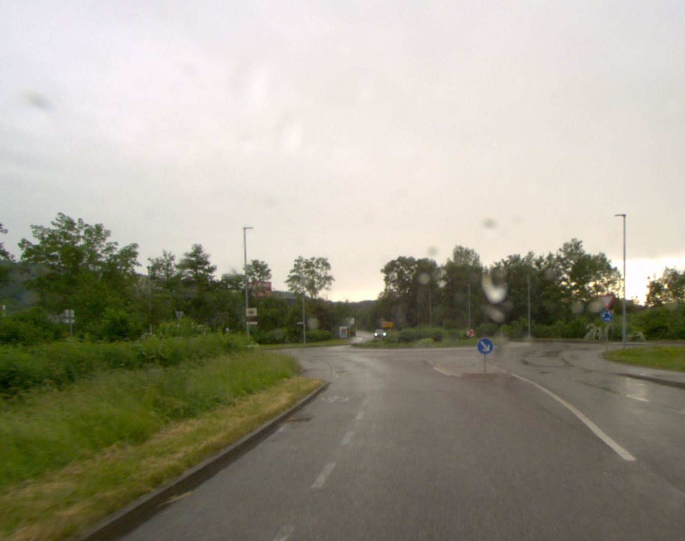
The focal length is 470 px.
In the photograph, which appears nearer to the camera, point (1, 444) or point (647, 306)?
point (1, 444)

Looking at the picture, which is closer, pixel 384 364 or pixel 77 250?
pixel 384 364

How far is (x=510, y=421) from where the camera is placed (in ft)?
25.3

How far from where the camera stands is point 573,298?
53.1 metres

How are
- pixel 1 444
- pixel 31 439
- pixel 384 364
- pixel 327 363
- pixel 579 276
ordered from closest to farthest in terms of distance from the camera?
pixel 1 444 < pixel 31 439 < pixel 384 364 < pixel 327 363 < pixel 579 276

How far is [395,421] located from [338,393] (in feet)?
17.6

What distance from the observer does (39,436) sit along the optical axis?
619cm

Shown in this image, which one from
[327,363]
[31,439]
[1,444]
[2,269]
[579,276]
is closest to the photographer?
[1,444]

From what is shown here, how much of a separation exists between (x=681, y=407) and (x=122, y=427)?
10.1m

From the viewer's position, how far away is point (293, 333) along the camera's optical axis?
229 feet

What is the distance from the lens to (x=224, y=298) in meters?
72.8

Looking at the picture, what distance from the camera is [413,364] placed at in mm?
22918

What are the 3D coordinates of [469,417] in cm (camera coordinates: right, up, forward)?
(247, -282, 847)

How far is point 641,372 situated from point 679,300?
4087 centimetres

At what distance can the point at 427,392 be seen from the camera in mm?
12595

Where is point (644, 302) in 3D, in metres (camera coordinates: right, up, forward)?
(39.82, -3.77, 55.63)

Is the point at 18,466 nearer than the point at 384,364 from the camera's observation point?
Yes

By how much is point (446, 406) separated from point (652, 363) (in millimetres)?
13143

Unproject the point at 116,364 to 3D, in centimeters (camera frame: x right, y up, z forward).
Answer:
(-450, -201, 1044)

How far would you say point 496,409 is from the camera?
9108 millimetres

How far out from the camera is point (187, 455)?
6.43 meters

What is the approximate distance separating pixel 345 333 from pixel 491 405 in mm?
63336

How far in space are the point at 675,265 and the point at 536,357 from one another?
4410 centimetres
